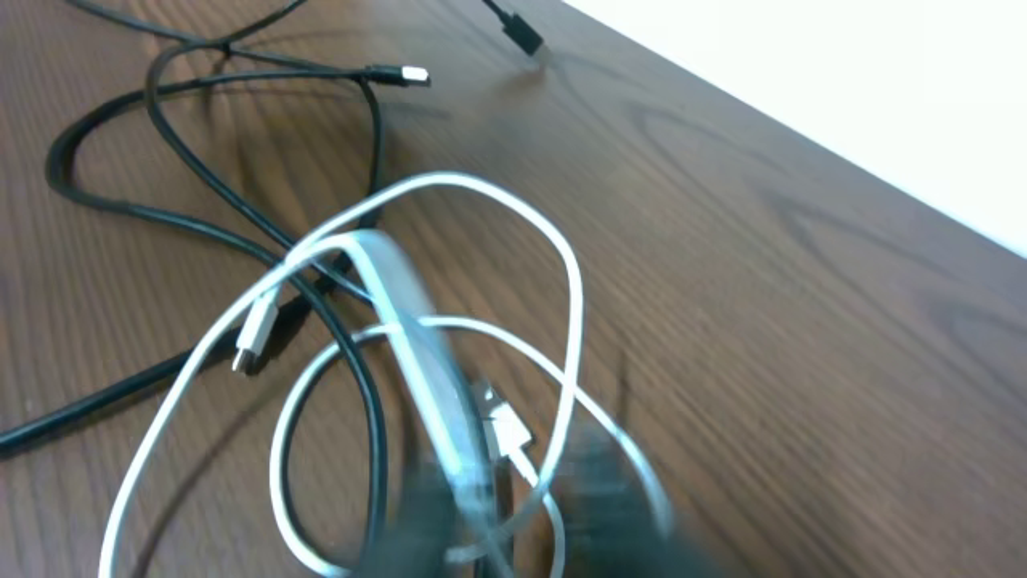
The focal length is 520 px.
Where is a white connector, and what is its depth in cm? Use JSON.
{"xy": [262, 315], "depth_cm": 16.8}
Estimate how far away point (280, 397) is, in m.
0.161
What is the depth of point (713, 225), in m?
0.269
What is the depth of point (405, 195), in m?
0.242
